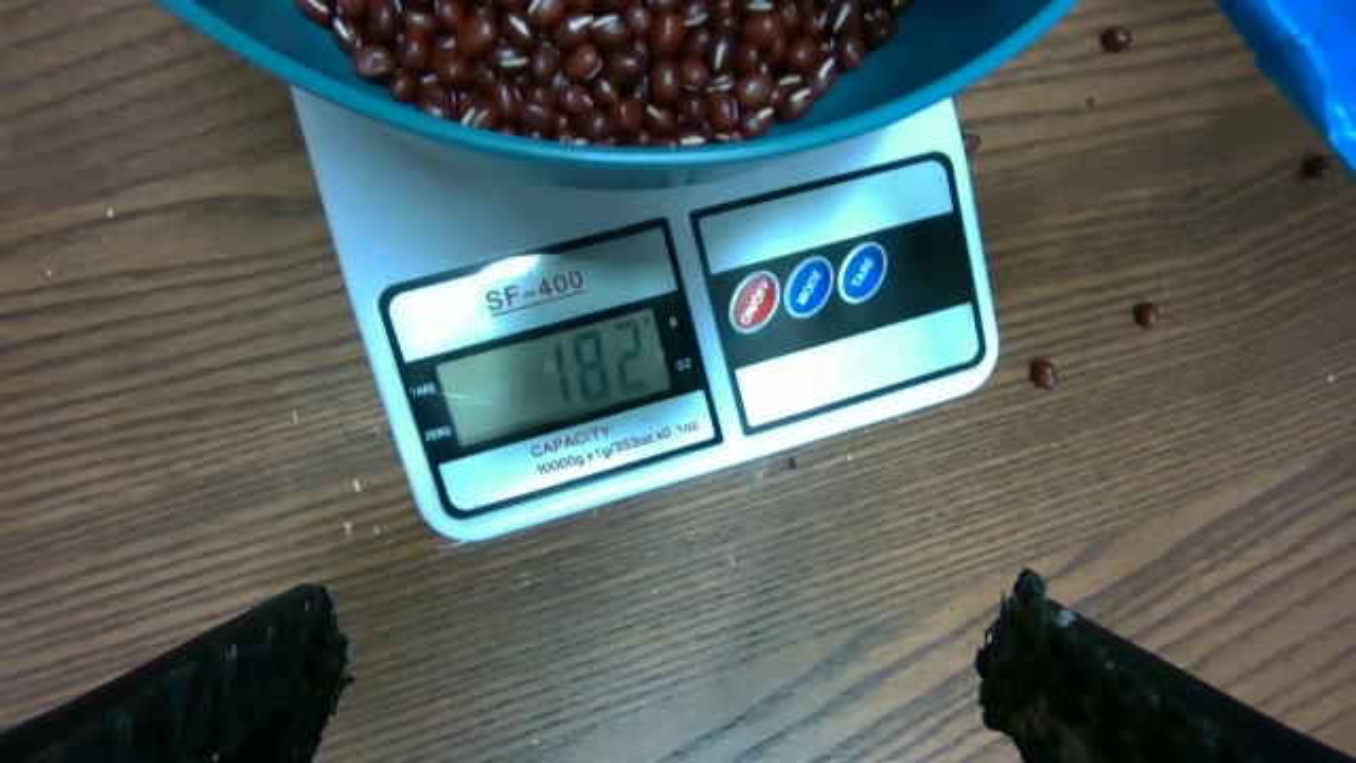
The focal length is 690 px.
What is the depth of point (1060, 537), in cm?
19.8
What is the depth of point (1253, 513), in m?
0.207
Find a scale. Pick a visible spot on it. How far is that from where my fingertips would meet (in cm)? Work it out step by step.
Where the fingertips would meet: pixel (674, 627), depth ~ 9.5 cm
Scale: pixel (628, 338), depth ~ 16.3 cm
Forward = object depth - fingertip depth = 16.3 - 9.5 = 6.8 cm
Right of the fingertips ~ -1.2 cm
Down from the fingertips ~ -4.4 cm
Distance = sqrt(forward**2 + right**2 + down**2) = sqrt(6.8**2 + (-1.2)**2 + (-4.4)**2) = 8.2 cm
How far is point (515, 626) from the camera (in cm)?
17.7
